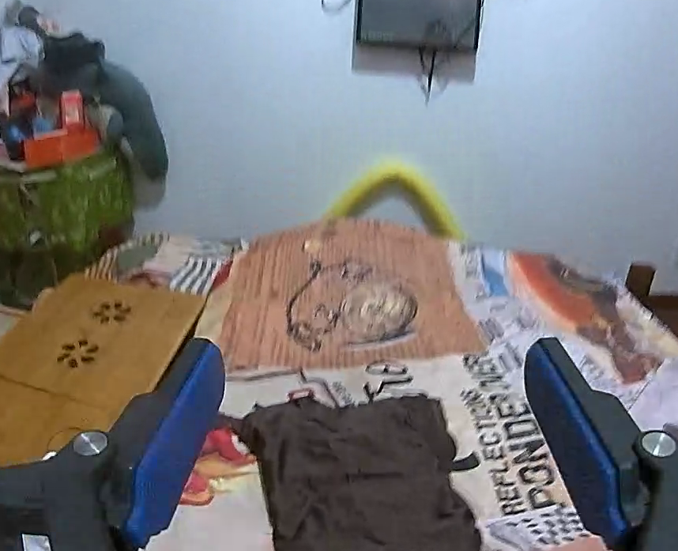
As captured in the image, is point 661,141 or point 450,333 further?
point 661,141

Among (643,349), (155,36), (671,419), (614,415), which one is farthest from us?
(155,36)

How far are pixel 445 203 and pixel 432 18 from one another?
25.70 inches

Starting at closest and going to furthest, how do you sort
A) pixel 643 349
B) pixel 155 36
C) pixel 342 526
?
pixel 342 526
pixel 643 349
pixel 155 36

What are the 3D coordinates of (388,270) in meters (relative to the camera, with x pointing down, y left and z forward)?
(-0.009, -0.094, 0.924)

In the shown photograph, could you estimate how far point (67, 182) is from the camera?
1336 mm

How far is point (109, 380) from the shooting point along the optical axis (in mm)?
683

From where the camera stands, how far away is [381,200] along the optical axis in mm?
1702

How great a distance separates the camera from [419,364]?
68.1cm

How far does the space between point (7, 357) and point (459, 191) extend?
1.475m

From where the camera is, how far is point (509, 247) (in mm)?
1746

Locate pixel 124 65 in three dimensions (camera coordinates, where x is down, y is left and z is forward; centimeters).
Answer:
(-76.1, 82.2, 157.2)

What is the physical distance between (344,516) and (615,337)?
0.604m

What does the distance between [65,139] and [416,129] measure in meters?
1.170

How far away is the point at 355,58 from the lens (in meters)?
1.502

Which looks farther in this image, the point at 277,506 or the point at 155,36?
the point at 155,36

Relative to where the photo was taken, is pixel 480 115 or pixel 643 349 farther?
pixel 480 115

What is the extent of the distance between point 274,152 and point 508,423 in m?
1.388

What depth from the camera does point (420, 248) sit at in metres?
0.991

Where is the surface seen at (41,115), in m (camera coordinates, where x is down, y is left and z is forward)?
(-0.511, 1.037, 1.376)

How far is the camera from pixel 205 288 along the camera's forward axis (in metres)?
1.025

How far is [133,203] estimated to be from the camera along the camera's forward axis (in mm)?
1782

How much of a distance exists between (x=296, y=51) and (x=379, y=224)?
81.0 cm
